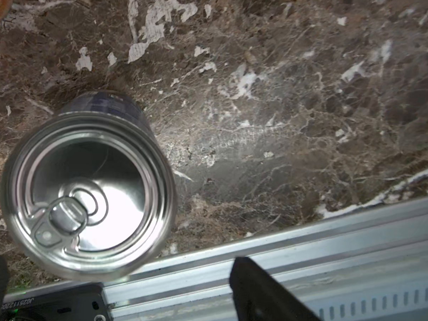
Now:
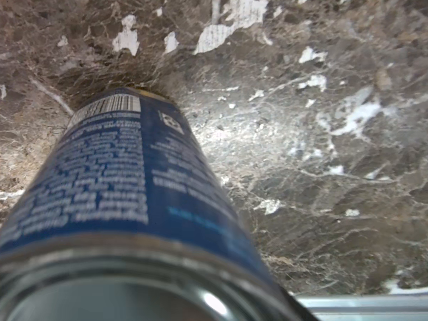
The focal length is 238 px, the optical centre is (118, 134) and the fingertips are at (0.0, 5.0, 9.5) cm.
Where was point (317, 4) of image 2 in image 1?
[193, 21]
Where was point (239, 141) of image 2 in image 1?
[173, 115]
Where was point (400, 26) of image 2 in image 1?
[247, 24]
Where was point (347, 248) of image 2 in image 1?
[276, 184]
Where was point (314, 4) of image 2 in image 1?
[191, 21]
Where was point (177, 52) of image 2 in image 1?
[117, 64]
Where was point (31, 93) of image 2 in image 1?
[27, 107]
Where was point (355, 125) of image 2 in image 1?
[245, 90]
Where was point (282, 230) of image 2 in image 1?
[224, 178]
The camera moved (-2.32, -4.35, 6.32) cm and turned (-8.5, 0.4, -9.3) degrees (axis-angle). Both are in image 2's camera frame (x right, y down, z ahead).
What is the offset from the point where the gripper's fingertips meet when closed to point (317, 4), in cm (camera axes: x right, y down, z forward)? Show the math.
Same point in image 1: (193, 21)
Lens distortion: small
With the camera's turn undone = (193, 21) rotated by (8.5, -0.4, 9.3) degrees = (219, -10)
Disparity in x = 219 − 317 = -98 px
Pixels from centre = 219 − 118 = 101 px
Depth = (focal length × move right − pixels from centre × move ahead) / disparity = (238 × (-2.32) − 101 × 6.32) / (-98) = (-552.16 − 638.32) / (-98) = -1190.48 / (-98) = 12.1 cm
Right of the camera ≈ 10.2 cm
Down from the camera ≈ -6.2 cm
From the fingertips = (right, down, depth) − fingertips = (10.2, -6.2, 12.1) − (0.0, 5.0, 9.5) = (10.2, -11.2, 2.6) cm
Would closing now pinch that exact spot? no
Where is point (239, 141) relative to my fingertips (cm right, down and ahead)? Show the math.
Same point in image 1: (173, 115)
Lens distortion: small
With the camera's turn undone = (173, 115) rotated by (8.5, -0.4, 9.3) degrees = (178, 88)
Disparity in x = 178 − 239 = -61 px
Pixels from centre = 178 − 118 = 60 px
Depth = (focal length × move right − pixels from centre × move ahead) / disparity = (238 × (-2.32) − 60 × 6.32) / (-61) = (-552.16 − 379.2) / (-61) = -931.36 / (-61) = 15.3 cm
Right of the camera = (x − centre x) × depth / focal length = (239 − 118) × 15.3 / 238 = 7.8 cm
Down from the camera = (y − centre y) × depth / focal length = (141 − 134) × 15.3 / 238 = 0.5 cm
From the fingertips = (right, down, depth) − fingertips = (7.8, 0.5, 15.3) − (0.0, 5.0, 9.5) = (7.8, -4.5, 5.8) cm
Would closing now pinch that exact spot? no
